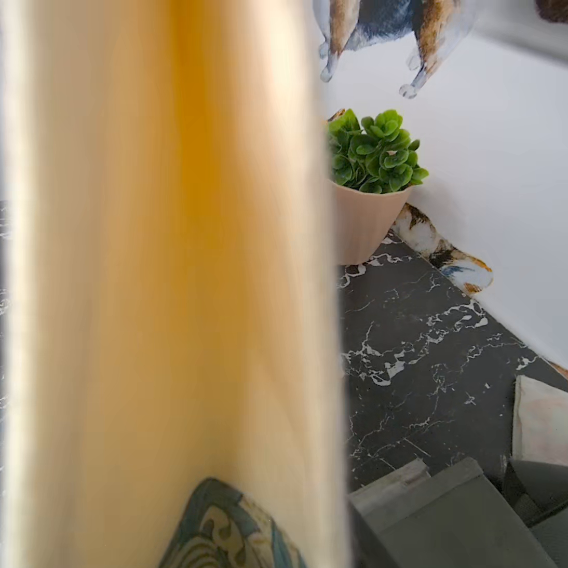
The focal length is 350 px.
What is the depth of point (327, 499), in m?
0.08
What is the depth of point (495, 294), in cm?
48.3
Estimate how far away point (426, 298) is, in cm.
47.5
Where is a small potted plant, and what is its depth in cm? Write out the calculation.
Position in the image: (376, 170)
Edges: (336, 187), (421, 181)
Size in pixels = sqrt((421 - 336)**2 + (187 - 181)**2) = 85 px
True size ~ 10.1 cm
Distance = focal length * true size / size in pixels = 350 * 10.1 / 85 = 41.6 cm
